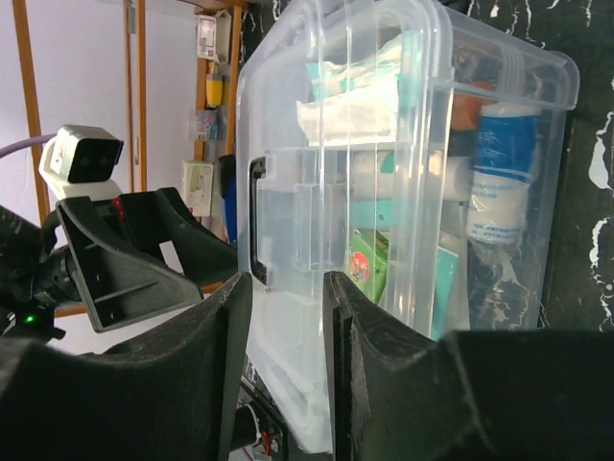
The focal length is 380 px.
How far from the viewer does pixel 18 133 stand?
696 millimetres

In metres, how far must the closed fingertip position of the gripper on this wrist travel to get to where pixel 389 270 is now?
0.05

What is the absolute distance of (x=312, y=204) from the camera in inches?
8.20

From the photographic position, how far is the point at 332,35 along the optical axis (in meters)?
0.20

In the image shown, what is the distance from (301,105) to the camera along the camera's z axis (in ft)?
0.75

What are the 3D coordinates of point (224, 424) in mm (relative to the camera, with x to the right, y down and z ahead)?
(-20, 45, 89)

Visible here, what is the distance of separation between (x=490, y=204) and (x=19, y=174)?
813mm

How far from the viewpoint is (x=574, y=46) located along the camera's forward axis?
0.675ft

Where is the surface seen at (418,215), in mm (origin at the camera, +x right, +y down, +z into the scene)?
(46, -8, 156)

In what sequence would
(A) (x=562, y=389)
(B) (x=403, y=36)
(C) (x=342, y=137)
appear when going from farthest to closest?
(C) (x=342, y=137)
(B) (x=403, y=36)
(A) (x=562, y=389)

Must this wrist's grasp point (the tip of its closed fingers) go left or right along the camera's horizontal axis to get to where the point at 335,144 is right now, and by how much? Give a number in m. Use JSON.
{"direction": "right", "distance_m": 0.023}

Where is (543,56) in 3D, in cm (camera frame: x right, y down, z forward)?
(12.6, -9.5, 20.0)

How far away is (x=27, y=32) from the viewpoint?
1.479 feet

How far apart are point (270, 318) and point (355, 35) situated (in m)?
0.18

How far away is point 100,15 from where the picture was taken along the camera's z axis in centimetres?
73.9

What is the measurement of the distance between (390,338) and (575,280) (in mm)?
192

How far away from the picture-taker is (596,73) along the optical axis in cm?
19.8

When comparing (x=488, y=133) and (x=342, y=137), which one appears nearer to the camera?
(x=342, y=137)

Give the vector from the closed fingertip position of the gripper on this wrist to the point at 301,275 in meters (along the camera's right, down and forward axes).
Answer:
(0.005, 0.008, 0.076)

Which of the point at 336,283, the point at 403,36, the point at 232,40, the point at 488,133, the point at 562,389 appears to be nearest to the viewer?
the point at 562,389

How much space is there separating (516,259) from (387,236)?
0.406ft

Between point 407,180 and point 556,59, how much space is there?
0.439ft

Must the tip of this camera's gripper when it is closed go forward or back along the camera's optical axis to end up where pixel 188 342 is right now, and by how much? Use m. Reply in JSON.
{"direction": "back", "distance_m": 0.073}

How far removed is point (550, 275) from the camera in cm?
22.5

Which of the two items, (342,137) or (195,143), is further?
(195,143)

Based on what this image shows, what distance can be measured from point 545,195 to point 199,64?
67.5 cm
